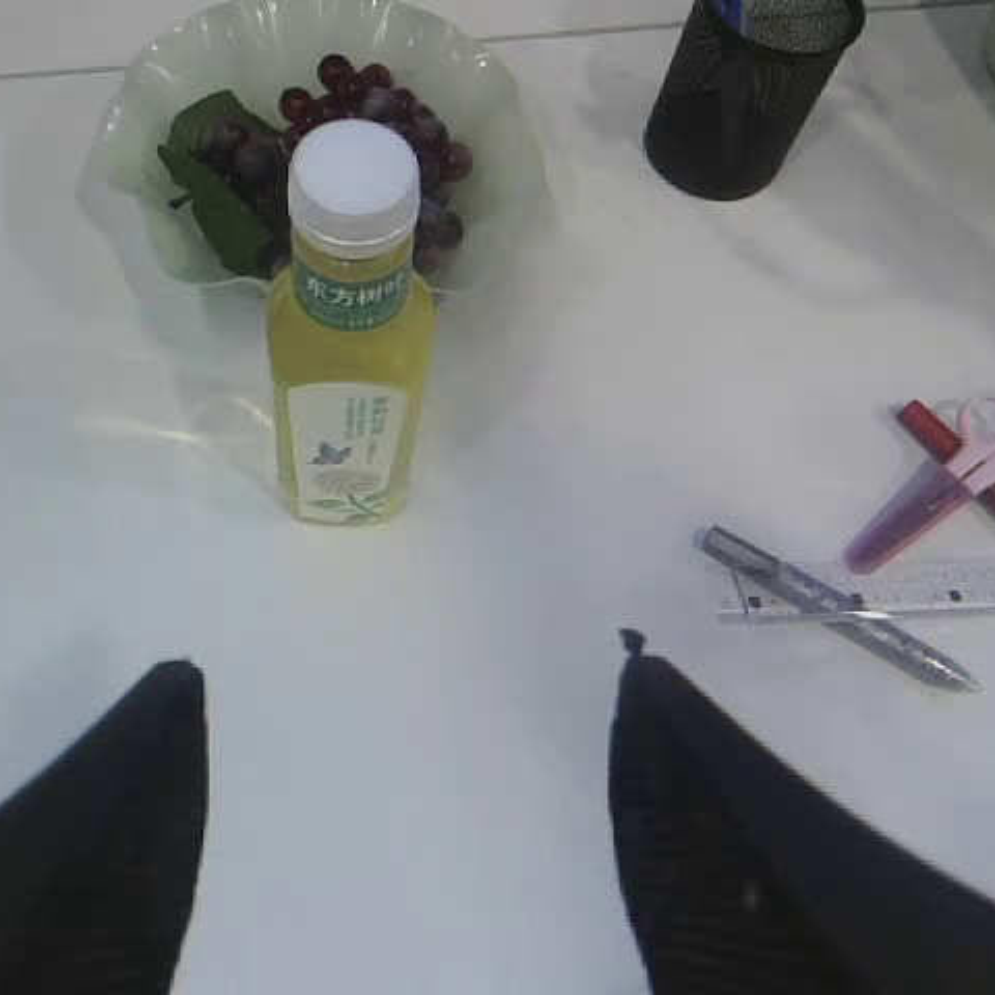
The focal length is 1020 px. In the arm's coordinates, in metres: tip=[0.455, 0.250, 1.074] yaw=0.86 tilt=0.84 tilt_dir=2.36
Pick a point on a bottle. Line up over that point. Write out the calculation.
Bottle: at (351, 320)
Where the gripper would land: (332, 910)
Gap right in the picture ~ -0.004 m
Gap up in the picture ~ 0.172 m
Picture right, in the arm's axes = (cos(yaw), sin(yaw)) = (cos(0.86), sin(0.86)) = (0.652, 0.758)
Picture up, in the arm's axes = (-sin(yaw), cos(yaw)) = (-0.758, 0.652)
Move = gap right * picture right + gap up * picture up = -0.004 * (0.652, 0.758) + 0.172 * (-0.758, 0.652) = (-0.133, 0.109) m
Goal = tip + move = (0.455, 0.250) + (-0.133, 0.109) = (0.322, 0.359) m
Distance to move = sqrt((-0.133)**2 + 0.109**2) = 0.172 m
Lined up before the move (within 0.02 m)? 0.172 >= 0.02, so no
